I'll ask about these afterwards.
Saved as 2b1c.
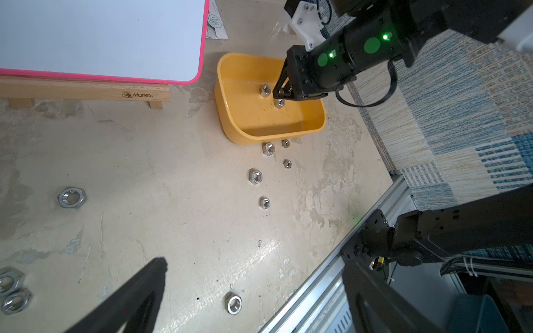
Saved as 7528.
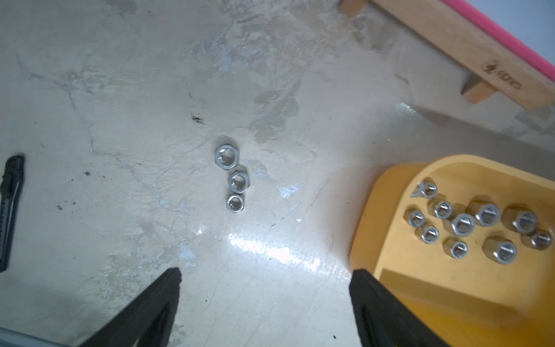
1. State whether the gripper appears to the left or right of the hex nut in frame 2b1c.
right
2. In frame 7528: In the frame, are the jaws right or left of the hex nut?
left
